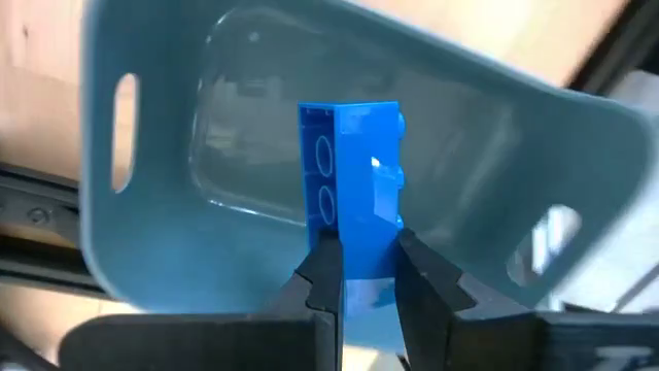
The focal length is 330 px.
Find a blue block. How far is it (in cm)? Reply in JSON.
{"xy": [351, 133], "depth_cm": 9.0}
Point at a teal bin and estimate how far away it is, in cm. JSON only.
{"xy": [518, 145], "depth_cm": 19.8}
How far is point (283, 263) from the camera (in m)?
0.201
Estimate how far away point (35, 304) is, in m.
0.242
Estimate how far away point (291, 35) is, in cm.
17.3
